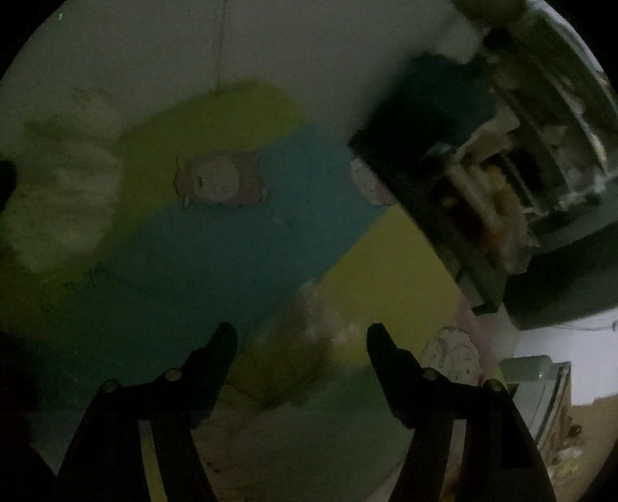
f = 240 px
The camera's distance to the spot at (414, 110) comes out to 55.9 cm.
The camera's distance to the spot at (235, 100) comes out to 22.6 cm.
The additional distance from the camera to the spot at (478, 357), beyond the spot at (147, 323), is 6.7 cm.
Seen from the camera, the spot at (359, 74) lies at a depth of 37.4 cm.
